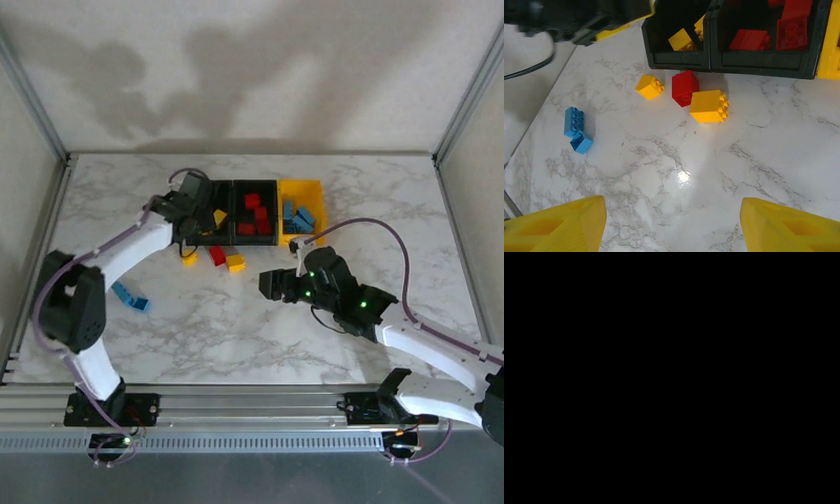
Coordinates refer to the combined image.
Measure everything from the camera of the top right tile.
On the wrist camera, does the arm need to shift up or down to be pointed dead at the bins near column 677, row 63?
Up.

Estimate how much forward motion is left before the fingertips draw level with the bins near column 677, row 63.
26.1 cm.

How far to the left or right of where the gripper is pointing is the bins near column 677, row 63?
0.5 cm to the right.

